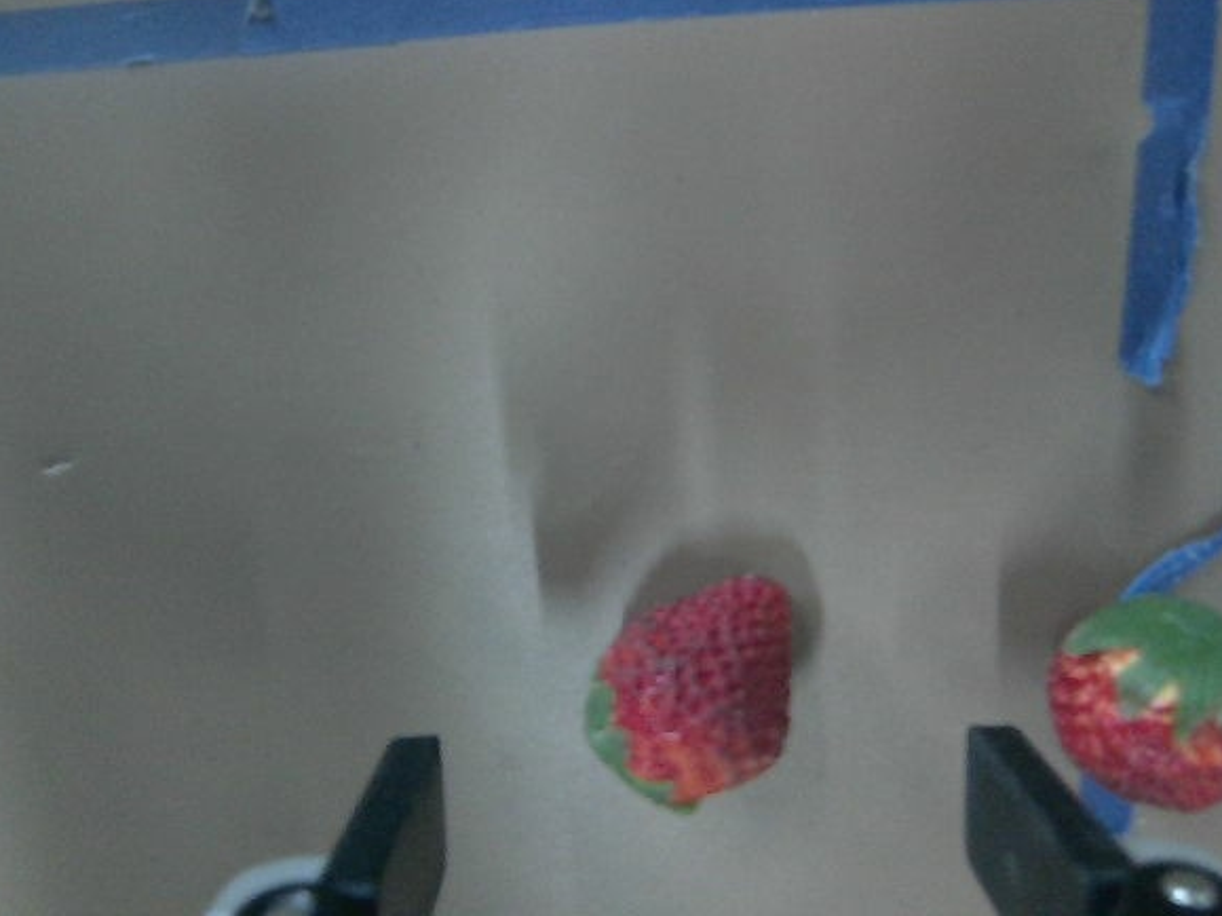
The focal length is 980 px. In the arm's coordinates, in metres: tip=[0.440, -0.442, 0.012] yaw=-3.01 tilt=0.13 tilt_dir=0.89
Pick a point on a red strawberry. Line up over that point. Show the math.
Red strawberry: at (691, 693)
Spot straight below the gripper: (699, 765)
Offset right in the image ≈ -0.001 m
Offset up in the image ≈ 0.018 m
Image right, in the arm's axes = (cos(yaw), sin(yaw)) = (cos(-3.01), sin(-3.01)) = (-0.991, -0.131)
Image up, in the arm's axes = (-sin(yaw), cos(yaw)) = (0.131, -0.991)
Move = offset right · image right + offset up · image up = -0.001 · (-0.991, -0.131) + 0.018 · (0.131, -0.991) = (0.003, -0.018) m
Goal = tip + move = (0.440, -0.442) + (0.003, -0.018) = (0.443, -0.460) m
Length of the move = √(0.003² + (-0.018)²) = 0.018 m
Lined up already (within 0.02 m)? 0.018 < 0.02, so yes
